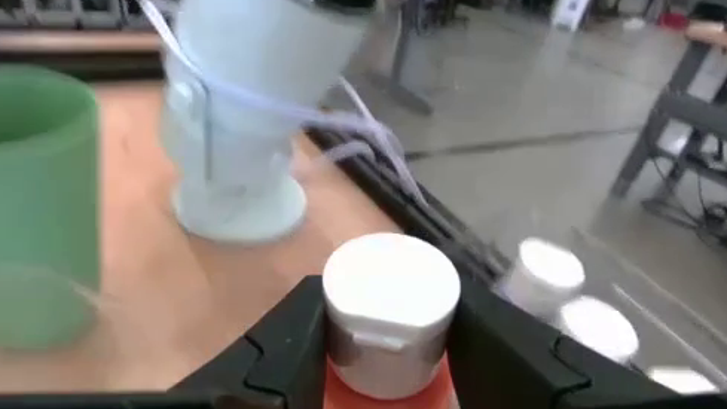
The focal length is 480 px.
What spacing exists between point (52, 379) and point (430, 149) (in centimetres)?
239.3

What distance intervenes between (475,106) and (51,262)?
3.16 meters

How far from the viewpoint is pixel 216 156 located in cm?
30.4

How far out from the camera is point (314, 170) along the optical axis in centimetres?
45.2

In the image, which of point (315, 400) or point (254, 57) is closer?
point (315, 400)

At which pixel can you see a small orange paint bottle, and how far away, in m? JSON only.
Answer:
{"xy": [381, 351], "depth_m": 0.087}

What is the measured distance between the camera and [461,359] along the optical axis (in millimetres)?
90

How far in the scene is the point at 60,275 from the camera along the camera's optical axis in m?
0.22

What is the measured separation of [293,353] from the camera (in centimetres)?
6.8

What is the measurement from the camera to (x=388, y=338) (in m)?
0.09

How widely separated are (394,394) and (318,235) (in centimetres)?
27.8

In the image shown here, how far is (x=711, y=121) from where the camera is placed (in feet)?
7.23

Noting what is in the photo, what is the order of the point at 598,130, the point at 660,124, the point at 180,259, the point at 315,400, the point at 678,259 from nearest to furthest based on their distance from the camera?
1. the point at 315,400
2. the point at 180,259
3. the point at 678,259
4. the point at 660,124
5. the point at 598,130

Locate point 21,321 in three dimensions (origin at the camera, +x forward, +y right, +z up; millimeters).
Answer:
(226, -169, -58)

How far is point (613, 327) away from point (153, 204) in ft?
1.03

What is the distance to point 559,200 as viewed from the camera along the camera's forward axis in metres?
2.32

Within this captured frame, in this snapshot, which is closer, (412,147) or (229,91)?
(229,91)

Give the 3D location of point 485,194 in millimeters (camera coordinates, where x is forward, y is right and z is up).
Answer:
(2243, 550, 47)
